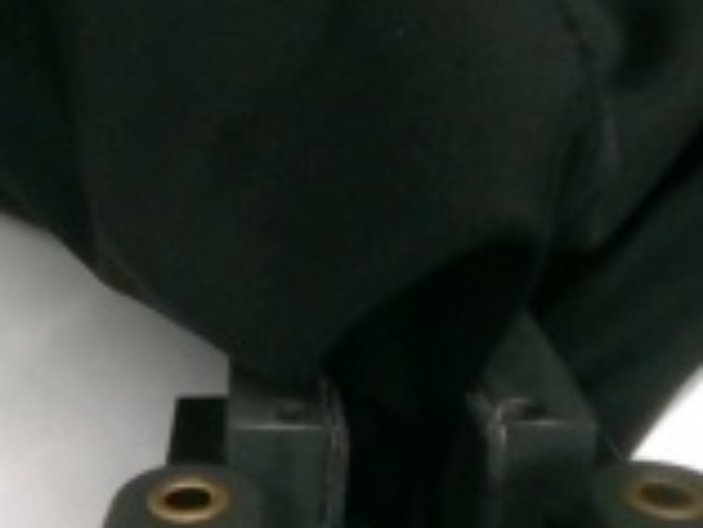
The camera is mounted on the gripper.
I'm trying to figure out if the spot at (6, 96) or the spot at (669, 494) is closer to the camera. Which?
The spot at (669, 494).
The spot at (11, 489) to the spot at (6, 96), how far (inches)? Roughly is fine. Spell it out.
Two inches.
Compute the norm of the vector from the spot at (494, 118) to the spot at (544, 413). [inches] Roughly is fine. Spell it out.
One inch.
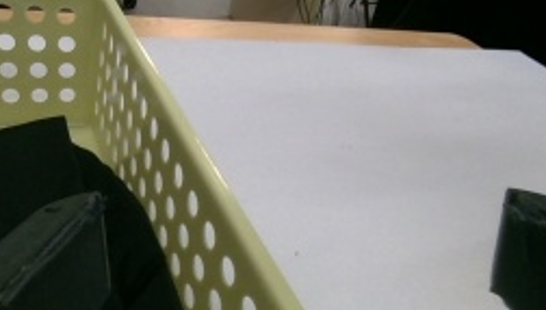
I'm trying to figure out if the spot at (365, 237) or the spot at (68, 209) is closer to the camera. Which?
The spot at (68, 209).
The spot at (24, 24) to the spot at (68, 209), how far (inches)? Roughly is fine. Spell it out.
Eight inches.
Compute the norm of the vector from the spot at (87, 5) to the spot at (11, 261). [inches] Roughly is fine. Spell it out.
Eight inches.
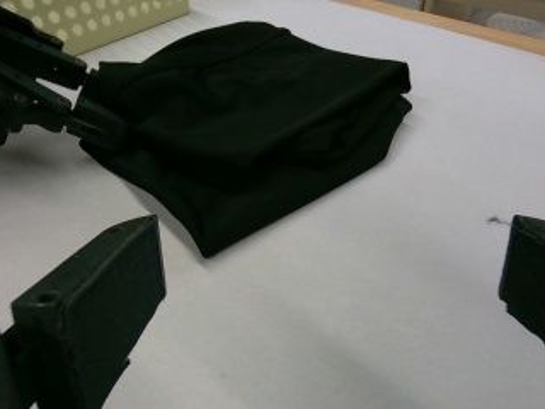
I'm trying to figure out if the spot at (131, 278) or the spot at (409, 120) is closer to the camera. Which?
The spot at (131, 278).
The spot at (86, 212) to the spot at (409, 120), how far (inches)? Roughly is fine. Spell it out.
Nine inches.
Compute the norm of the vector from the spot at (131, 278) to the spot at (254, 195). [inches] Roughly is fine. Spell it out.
Five inches.
